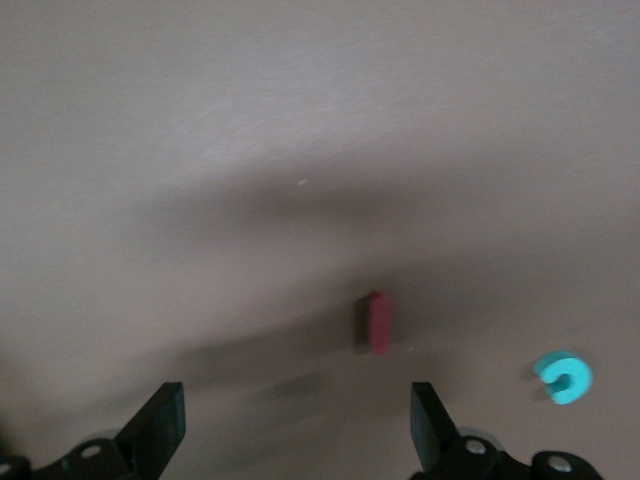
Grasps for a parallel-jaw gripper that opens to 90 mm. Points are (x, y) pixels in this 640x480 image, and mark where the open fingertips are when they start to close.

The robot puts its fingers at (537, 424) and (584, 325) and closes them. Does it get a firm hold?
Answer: Yes

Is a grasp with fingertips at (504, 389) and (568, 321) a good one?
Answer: No

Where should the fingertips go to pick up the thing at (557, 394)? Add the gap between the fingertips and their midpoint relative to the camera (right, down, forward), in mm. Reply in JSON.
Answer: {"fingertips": [[528, 407], [592, 340]], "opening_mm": 46, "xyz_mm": [118, 65, 192]}

